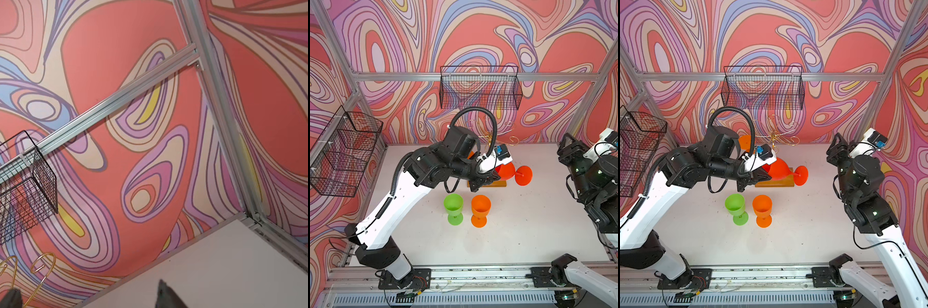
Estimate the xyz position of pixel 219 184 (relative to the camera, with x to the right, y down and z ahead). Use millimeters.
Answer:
(170, 82, 738)

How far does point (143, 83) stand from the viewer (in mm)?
558

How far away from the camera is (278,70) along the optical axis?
0.45 m

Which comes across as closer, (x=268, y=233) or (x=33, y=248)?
(x=33, y=248)

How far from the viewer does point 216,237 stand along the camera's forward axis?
0.73 m

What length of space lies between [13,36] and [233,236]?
73.0cm

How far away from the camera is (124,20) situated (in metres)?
0.52

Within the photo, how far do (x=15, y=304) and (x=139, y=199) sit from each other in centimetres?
60.3

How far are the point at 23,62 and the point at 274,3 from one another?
455 millimetres

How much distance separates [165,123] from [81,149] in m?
0.22

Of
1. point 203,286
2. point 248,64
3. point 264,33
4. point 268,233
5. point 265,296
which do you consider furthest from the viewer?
point 268,233

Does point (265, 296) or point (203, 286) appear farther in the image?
point (203, 286)

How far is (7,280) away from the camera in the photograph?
0.59 m

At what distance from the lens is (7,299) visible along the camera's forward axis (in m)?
0.07

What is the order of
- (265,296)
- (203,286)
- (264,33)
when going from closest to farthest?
(264,33) < (265,296) < (203,286)

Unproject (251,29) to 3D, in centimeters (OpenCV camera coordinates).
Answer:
(14.8, -19.0, 45.7)

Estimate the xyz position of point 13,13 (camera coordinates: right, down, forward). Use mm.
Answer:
(-295, -279, 445)

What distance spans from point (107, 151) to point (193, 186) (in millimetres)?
267

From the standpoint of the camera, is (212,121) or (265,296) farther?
(212,121)

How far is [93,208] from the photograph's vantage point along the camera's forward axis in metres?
0.63

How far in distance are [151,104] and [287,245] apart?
18.34 inches

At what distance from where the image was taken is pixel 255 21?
0.44 m

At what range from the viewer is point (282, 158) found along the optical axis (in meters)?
0.57
